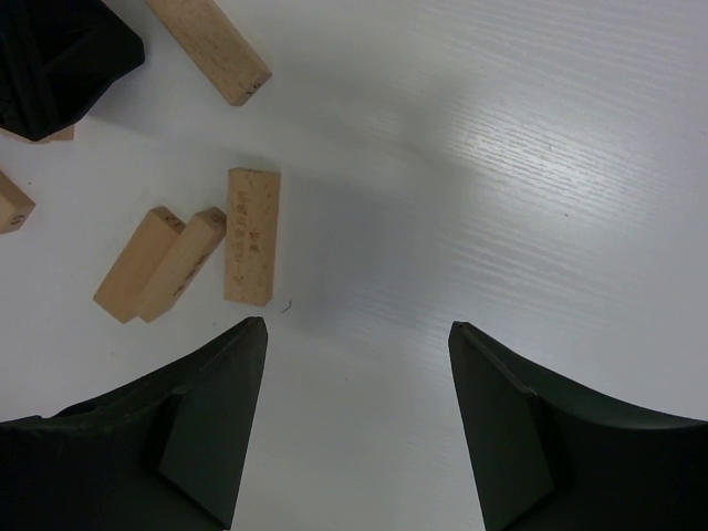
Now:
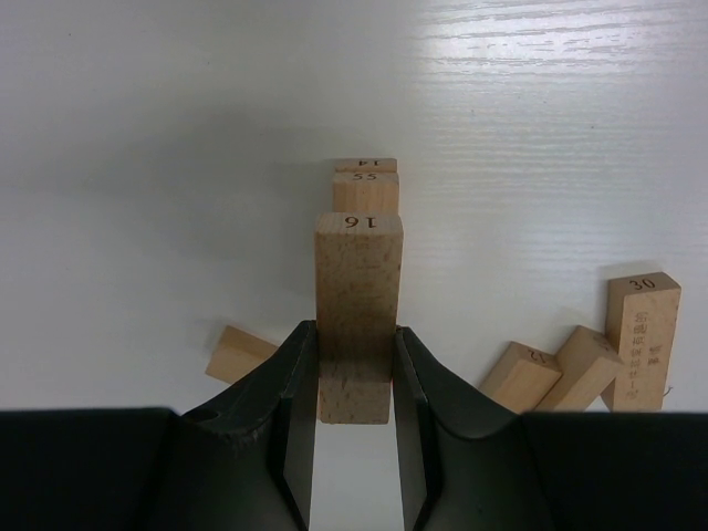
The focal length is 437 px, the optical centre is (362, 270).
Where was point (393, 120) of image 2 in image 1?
out of view
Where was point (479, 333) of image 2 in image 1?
[136, 188]
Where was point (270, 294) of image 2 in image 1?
out of view
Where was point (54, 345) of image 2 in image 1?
out of view
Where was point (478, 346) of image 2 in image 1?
[135, 201]
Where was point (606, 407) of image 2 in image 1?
[237, 306]
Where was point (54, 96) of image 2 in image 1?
out of view
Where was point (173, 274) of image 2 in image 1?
out of view
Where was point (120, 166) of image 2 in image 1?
out of view
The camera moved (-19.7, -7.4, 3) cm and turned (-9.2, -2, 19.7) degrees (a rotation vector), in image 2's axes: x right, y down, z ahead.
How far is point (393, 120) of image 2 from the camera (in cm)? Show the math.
Same point in image 1: out of view, so can't triangulate
Depth ≈ 17.2 cm
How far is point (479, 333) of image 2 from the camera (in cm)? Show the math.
Same point in image 1: (136, 188)
Lens distortion: small
Without the rotation = (136, 188) rotated by (9.2, 2, -19.7) degrees = (122, 197)
Parallax in x = 122 − 479 = -357 px
Pixels from centre = 122 − 362 = -240 px
Depth = (focal length × move right − pixels from centre × move ahead) / parallax = (437 × (-19.7) − (-240) × 3) / (-357) = (-8608.9 − (-720)) / (-357) = -7888.9 / (-357) = 22.1 cm
